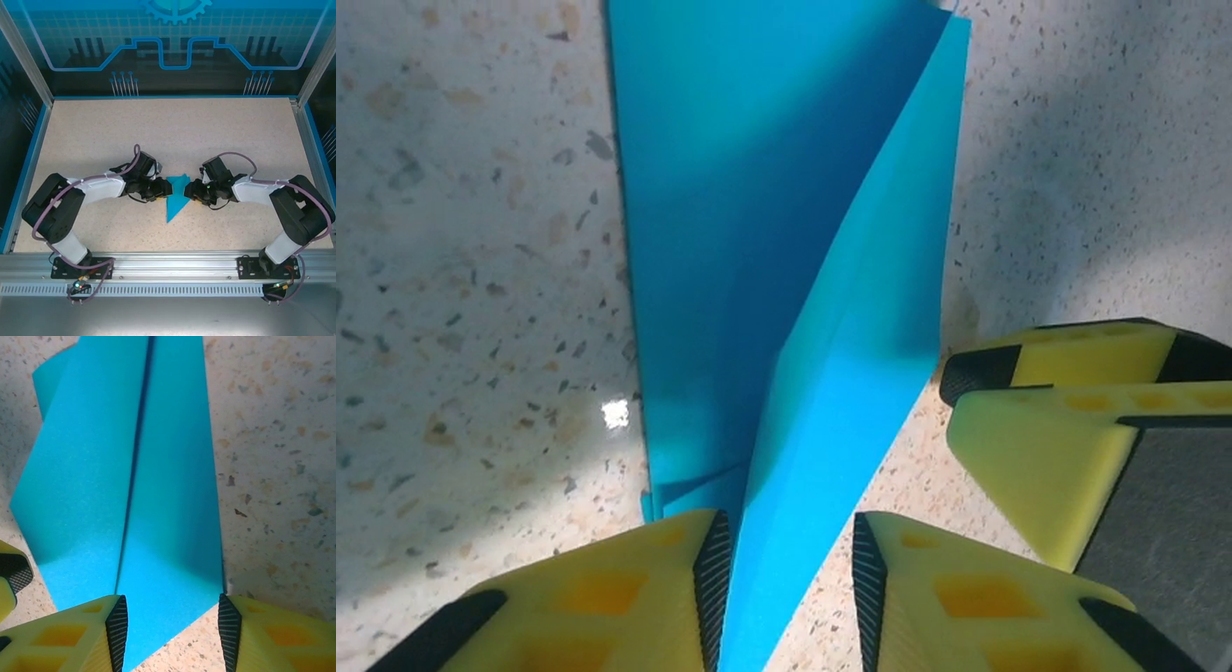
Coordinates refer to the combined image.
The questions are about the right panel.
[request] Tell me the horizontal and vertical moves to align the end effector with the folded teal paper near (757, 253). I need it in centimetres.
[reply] 0.7 cm to the left, 3.6 cm up.
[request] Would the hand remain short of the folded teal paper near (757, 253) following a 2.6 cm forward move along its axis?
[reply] Yes.
